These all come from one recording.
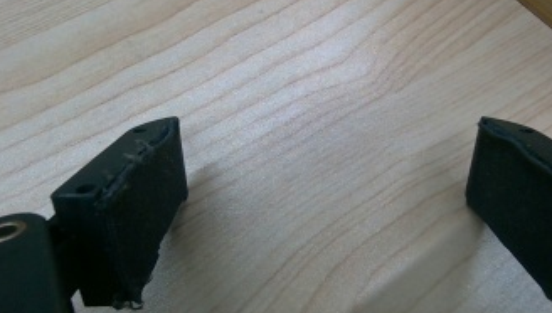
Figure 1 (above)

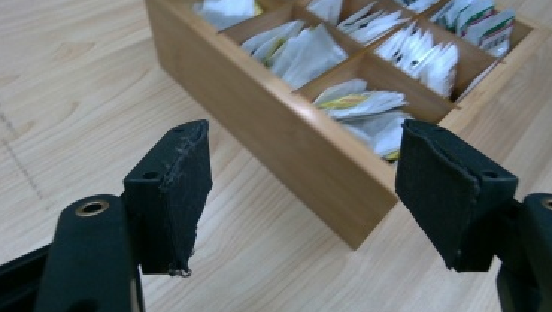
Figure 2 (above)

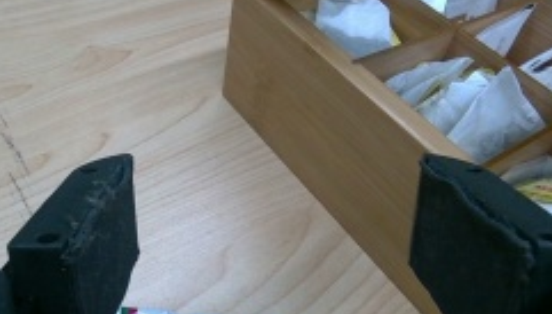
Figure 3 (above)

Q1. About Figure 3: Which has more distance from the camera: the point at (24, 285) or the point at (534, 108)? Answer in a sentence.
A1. The point at (534, 108) is the farther one.

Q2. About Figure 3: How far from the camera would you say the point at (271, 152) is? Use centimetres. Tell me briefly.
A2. Depth: 28.0cm.

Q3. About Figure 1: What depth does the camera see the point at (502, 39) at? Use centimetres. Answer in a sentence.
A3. It's about 11.9cm away.

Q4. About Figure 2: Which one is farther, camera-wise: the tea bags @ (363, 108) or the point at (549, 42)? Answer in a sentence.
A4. The point at (549, 42) sits farther back.

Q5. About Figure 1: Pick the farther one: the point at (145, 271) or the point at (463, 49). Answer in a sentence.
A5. The point at (463, 49) is more distant.

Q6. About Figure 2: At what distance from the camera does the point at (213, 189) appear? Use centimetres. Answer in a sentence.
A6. I'd estimate 22.7cm.

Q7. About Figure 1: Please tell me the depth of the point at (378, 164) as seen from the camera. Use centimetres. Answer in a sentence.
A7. I'd say 10.3cm.

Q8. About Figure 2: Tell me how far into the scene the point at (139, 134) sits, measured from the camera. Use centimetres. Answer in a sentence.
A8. Its depth is about 24.8cm.

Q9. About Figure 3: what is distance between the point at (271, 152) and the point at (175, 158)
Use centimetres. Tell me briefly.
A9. approx 5.4cm

